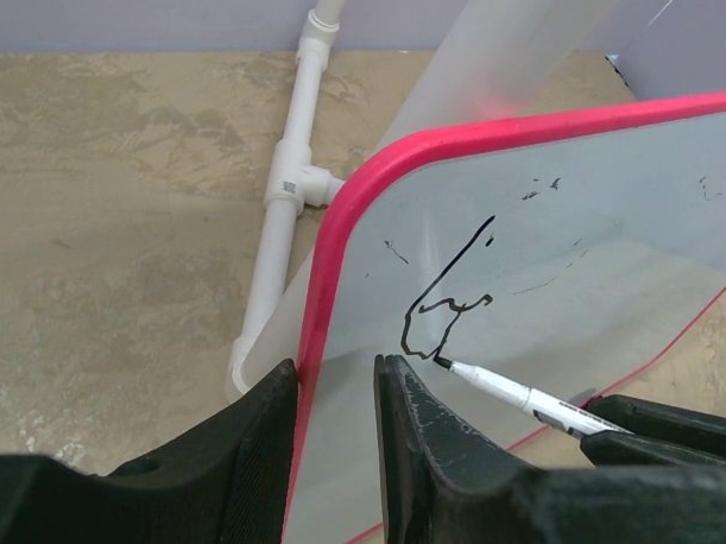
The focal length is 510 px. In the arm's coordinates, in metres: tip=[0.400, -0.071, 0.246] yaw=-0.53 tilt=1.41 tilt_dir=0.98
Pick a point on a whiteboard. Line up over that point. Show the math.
Whiteboard: pixel (525, 258)
Going straight down, the gripper lands at: (344, 365)
Error right in the picture ≈ 0.056 m
Error up in the picture ≈ 0.039 m
Picture right, in the arm's axes = (cos(yaw), sin(yaw)) = (cos(-0.53), sin(-0.53)) = (0.863, -0.506)
Picture up, in the arm's axes = (-sin(yaw), cos(yaw)) = (0.506, 0.863)
Move = error right · picture right + error up · picture up = 0.056 · (0.863, -0.506) + 0.039 · (0.506, 0.863) = (0.068, 0.005) m
Goal = tip + move = (0.400, -0.071) + (0.068, 0.005) = (0.468, -0.066) m
Length of the move = √(0.068² + 0.005²) = 0.068 m
Lined up to begin with (within 0.02 m)? 0.068 ≥ 0.02, so no
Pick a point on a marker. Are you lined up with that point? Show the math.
Marker: pixel (554, 412)
Going straight down, the gripper lands at: (344, 365)
Error right in the picture ≈ 0.079 m
Error up in the picture ≈ -0.002 m
Picture right, in the arm's axes = (cos(yaw), sin(yaw)) = (cos(-0.53), sin(-0.53)) = (0.863, -0.506)
Picture up, in the arm's axes = (-sin(yaw), cos(yaw)) = (0.506, 0.863)
Move = error right · picture right + error up · picture up = 0.079 · (0.863, -0.506) + (-0.002) · (0.506, 0.863) = (0.067, -0.042) m
Goal = tip + move = (0.400, -0.071) + (0.067, -0.042) = (0.467, -0.113) m
Length of the move = √(0.067² + (-0.042)²) = 0.079 m
Lined up (within 0.02 m)? 0.079 ≥ 0.02, so no
